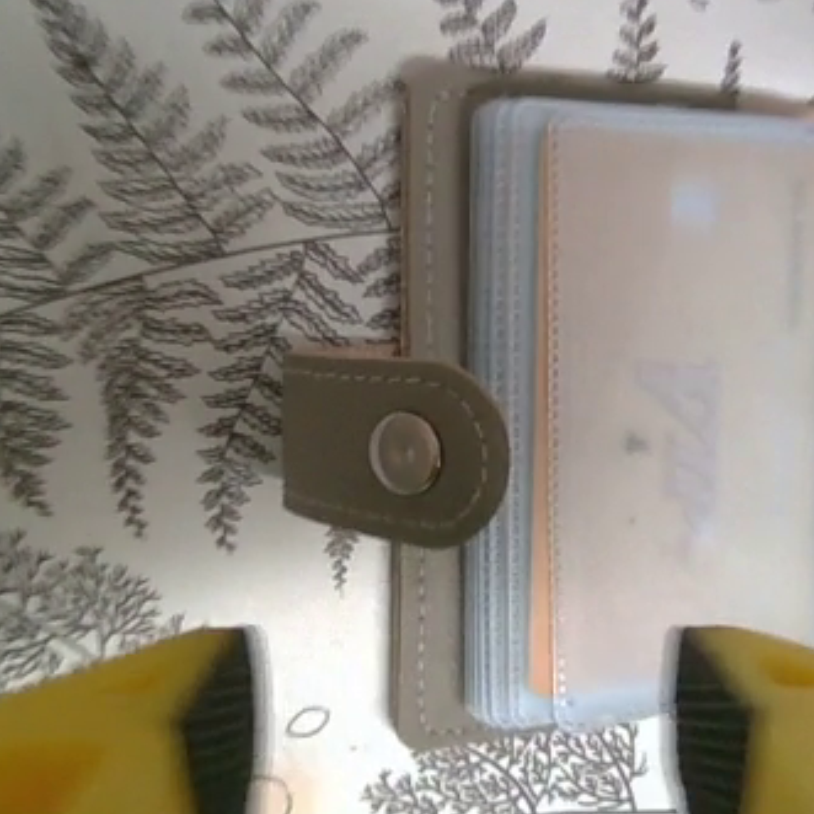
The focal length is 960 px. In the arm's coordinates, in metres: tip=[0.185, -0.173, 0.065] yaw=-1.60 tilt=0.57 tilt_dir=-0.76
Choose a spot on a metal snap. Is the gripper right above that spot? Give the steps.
Metal snap: pixel (404, 443)
Going straight down, the gripper lands at: (323, 543)
Offset right in the picture ≈ 0.001 m
Offset up in the picture ≈ 0.020 m
Picture right, in the arm's axes = (cos(yaw), sin(yaw)) = (cos(-1.60), sin(-1.60)) = (-0.029, -1.000)
Picture up, in the arm's axes = (-sin(yaw), cos(yaw)) = (1.000, -0.029)
Move = offset right × picture right + offset up × picture up = 0.001 × (-0.029, -1.000) + 0.020 × (1.000, -0.029) = (0.020, -0.002) m
Goal = tip + move = (0.185, -0.173) + (0.020, -0.002) = (0.205, -0.175) m
Length of the move = √(0.020² + (-0.002)²) = 0.02010 m
Lined up (within 0.02 m)? 0.02010 ≥ 0.02, so no
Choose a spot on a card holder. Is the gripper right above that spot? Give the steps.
Card holder: pixel (323, 453)
Going straight down, the gripper lands at: (323, 543)
Offset right in the picture ≈ -0.005 m
Offset up in the picture ≈ 0.017 m
Picture right, in the arm's axes = (cos(yaw), sin(yaw)) = (cos(-1.60), sin(-1.60)) = (-0.029, -1.000)
Picture up, in the arm's axes = (-sin(yaw), cos(yaw)) = (1.000, -0.029)
Move = offset right × picture right + offset up × picture up = -0.005 × (-0.029, -1.000) + 0.017 × (1.000, -0.029) = (0.017, 0.005) m
Goal = tip + move = (0.185, -0.173) + (0.017, 0.005) = (0.202, -0.168) m
Length of the move = √(0.017² + 0.005²) = 0.018 m
Lined up (within 0.02 m)? 0.018 < 0.02, so yes
